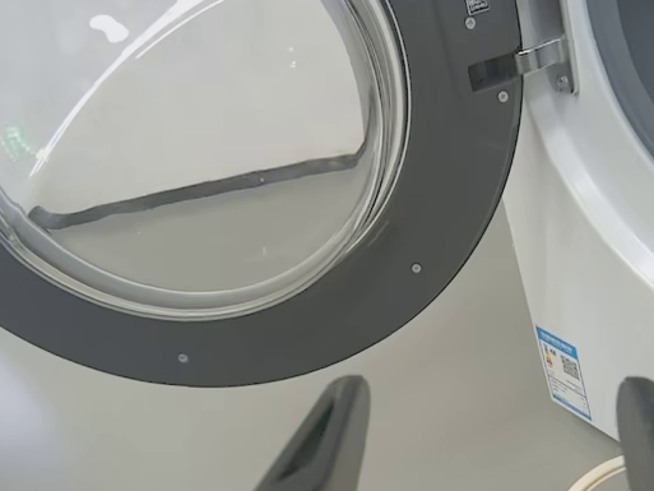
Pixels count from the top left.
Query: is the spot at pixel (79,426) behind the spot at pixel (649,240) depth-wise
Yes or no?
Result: yes
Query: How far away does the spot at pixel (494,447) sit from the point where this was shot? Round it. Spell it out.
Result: sixty-six centimetres
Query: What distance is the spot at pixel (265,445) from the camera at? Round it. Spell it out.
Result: eighty-one centimetres
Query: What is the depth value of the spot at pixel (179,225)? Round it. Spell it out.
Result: forty-six centimetres
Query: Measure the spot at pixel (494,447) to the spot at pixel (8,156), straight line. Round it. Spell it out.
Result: fifty-two centimetres
